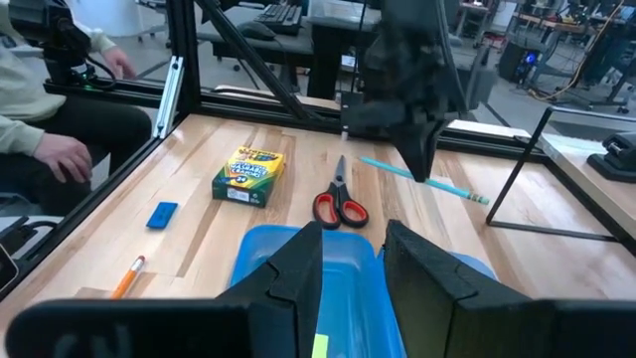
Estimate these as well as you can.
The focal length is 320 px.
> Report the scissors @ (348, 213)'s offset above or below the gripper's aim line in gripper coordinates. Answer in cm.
down: 14
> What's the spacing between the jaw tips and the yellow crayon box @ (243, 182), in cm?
34
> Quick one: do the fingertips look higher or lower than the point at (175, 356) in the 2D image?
Higher.
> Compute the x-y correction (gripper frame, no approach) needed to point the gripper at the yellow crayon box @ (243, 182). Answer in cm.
left: 12; down: 10
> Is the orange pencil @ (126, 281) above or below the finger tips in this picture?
Below.
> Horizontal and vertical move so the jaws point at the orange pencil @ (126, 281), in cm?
left: 20; down: 15
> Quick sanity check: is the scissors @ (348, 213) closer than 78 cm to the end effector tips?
Yes.
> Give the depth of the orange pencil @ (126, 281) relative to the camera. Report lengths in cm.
31
